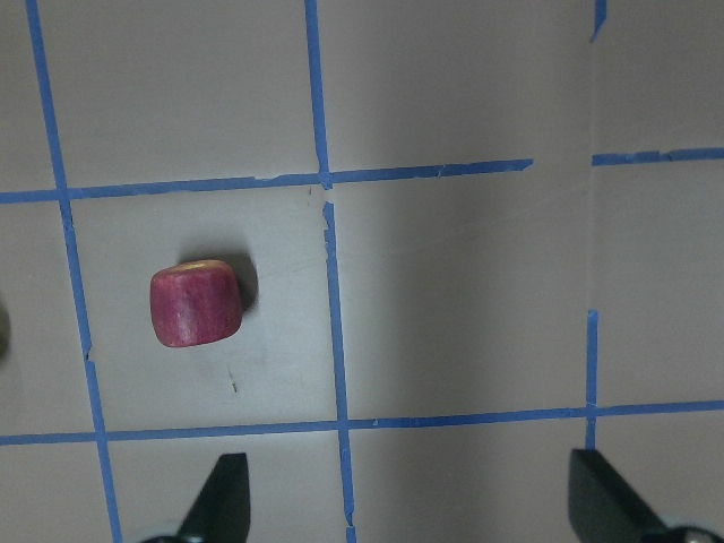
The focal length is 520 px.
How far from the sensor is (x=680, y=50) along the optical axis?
17.39 inches

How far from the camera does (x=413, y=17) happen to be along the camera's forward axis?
1.447ft

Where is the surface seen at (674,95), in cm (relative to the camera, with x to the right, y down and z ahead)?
(26.6, -15.3, 44.9)

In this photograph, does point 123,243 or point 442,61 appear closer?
point 442,61

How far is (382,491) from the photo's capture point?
1.724 ft

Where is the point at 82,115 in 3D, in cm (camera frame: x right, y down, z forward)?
(-24.9, -13.9, 46.1)

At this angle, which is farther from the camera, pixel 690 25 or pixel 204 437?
pixel 204 437

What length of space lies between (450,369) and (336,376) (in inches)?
4.30

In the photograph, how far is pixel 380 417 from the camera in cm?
51.1

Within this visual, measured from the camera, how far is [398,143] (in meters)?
0.461

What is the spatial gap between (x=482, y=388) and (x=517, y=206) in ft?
0.575

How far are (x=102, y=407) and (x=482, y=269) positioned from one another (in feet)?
1.283

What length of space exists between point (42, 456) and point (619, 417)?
0.572 m

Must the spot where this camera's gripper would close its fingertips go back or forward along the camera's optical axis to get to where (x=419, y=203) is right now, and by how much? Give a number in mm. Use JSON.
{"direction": "forward", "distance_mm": 310}

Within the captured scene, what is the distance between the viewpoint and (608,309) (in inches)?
19.13

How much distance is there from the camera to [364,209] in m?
0.473

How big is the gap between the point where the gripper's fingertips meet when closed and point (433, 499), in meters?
0.407

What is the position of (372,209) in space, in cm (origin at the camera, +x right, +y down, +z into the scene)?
(0.7, -5.8, 47.3)

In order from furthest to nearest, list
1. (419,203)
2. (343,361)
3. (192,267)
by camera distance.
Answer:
1. (343,361)
2. (419,203)
3. (192,267)

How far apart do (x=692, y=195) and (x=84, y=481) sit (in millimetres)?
643

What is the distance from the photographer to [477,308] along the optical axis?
488mm

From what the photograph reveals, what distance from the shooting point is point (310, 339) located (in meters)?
0.498

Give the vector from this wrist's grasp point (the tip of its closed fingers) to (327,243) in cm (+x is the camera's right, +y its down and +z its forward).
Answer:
(-4.7, -8.5, 31.9)

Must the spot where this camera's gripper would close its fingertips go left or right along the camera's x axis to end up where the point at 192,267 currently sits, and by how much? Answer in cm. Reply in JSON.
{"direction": "left", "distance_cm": 15.5}

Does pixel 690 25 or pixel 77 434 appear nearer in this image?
pixel 690 25

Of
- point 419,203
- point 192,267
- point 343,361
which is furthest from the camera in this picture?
point 343,361

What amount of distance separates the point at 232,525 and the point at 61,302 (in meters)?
0.447
